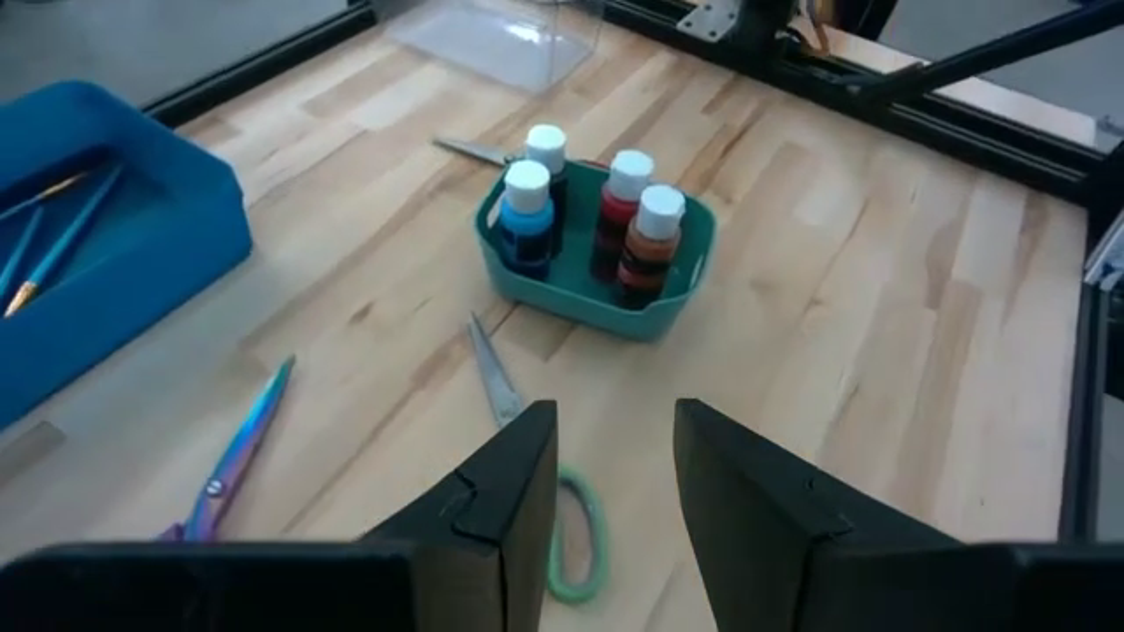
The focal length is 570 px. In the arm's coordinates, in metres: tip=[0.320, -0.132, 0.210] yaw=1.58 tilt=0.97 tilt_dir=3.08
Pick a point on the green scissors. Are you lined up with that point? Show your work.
Green scissors: pixel (571, 594)
Where the gripper would land if it went straight down: (545, 612)
Error right in the picture ≈ 0.013 m
Error up in the picture ≈ 0.008 m
Picture right, in the arm's axes = (cos(yaw), sin(yaw)) = (cos(1.58), sin(1.58)) = (-0.009, 1.000)
Picture up, in the arm's axes = (-sin(yaw), cos(yaw)) = (-1.000, -0.009)
Move = error right × picture right + error up × picture up = 0.013 × (-0.009, 1.000) + 0.008 × (-1.000, -0.009) = (-0.008, 0.013) m
Target = tip + move = (0.320, -0.132) + (-0.008, 0.013) = (0.312, -0.119) m
Length of the move = √((-0.008)² + 0.013²) = 0.015 m
Lined up (within 0.02 m)? 0.015 < 0.02, so yes
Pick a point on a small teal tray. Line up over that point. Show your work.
Small teal tray: pixel (571, 295)
Where the gripper would land if it went straight down: (545, 612)
Error right in the picture ≈ 0.011 m
Error up in the picture ≈ 0.182 m
Picture right, in the arm's axes = (cos(yaw), sin(yaw)) = (cos(1.58), sin(1.58)) = (-0.009, 1.000)
Picture up, in the arm's axes = (-sin(yaw), cos(yaw)) = (-1.000, -0.009)
Move = error right × picture right + error up × picture up = 0.011 × (-0.009, 1.000) + 0.182 × (-1.000, -0.009) = (-0.182, 0.009) m
Target = tip + move = (0.320, -0.132) + (-0.182, 0.009) = (0.138, -0.123) m
Length of the move = √((-0.182)² + 0.009²) = 0.182 m
Lined up already (within 0.02 m)? 0.182 ≥ 0.02, so no
